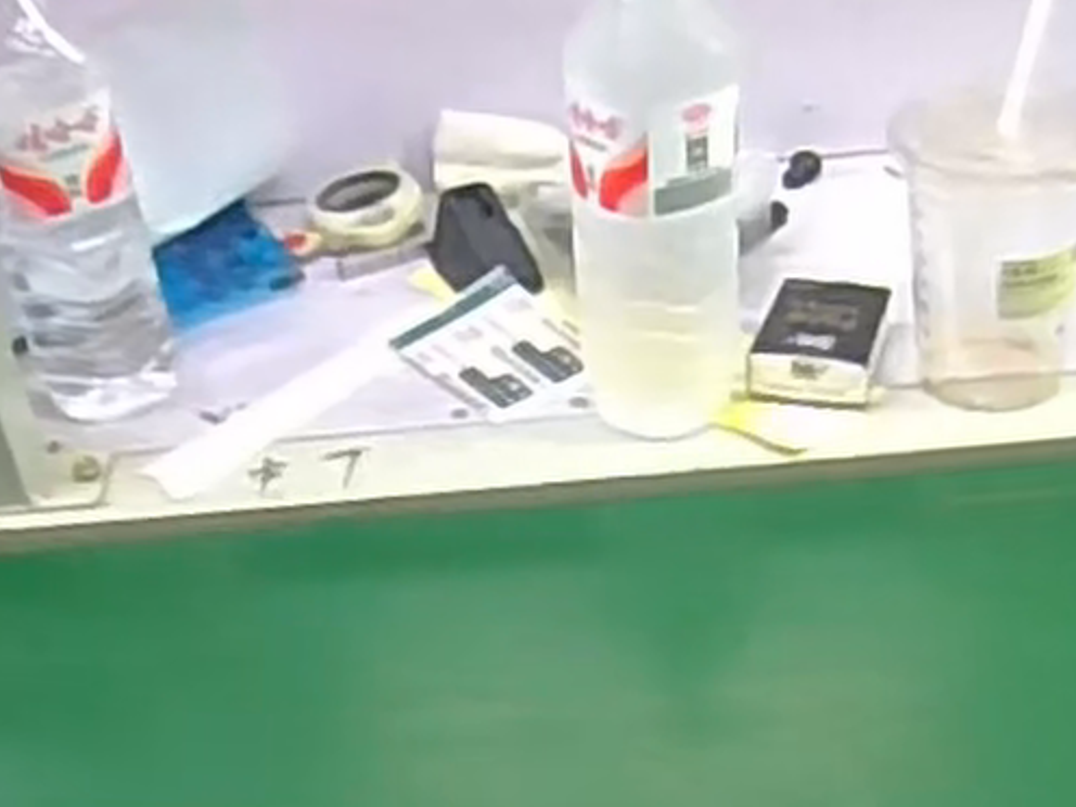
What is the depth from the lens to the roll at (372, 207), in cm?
90.0
